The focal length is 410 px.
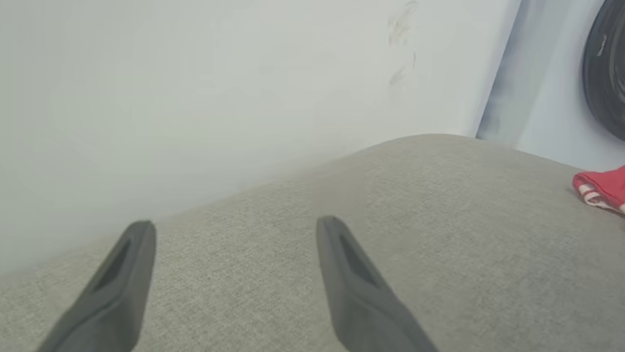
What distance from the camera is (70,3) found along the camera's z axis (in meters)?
0.32

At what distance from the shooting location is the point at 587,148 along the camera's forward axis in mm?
947

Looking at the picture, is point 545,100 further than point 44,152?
Yes

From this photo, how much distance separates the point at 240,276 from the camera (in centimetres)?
22.4

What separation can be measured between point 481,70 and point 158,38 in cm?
77.2

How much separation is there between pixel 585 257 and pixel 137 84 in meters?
0.39

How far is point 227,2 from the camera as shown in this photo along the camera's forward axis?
0.43 m

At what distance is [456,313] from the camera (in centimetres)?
21.4

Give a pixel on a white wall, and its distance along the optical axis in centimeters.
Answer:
(61,82), 32.9 centimeters

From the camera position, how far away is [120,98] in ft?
1.23

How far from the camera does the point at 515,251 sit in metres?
0.28

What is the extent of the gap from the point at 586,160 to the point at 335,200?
0.85 m

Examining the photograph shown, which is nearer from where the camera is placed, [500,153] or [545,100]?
[500,153]

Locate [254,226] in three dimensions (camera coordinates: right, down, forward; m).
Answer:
(-0.041, 0.035, 0.281)

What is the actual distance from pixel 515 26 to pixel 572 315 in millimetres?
904

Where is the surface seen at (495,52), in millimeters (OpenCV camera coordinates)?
(401, -272, 976)

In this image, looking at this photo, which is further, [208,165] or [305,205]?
[208,165]

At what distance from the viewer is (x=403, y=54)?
723 mm
